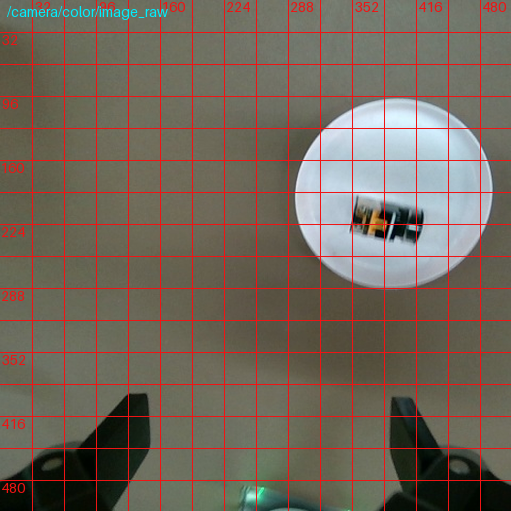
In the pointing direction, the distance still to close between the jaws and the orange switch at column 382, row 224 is 23.0cm.
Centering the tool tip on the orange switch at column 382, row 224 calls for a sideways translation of 8.9cm right.
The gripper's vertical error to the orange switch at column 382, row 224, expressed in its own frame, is 6.4cm up.
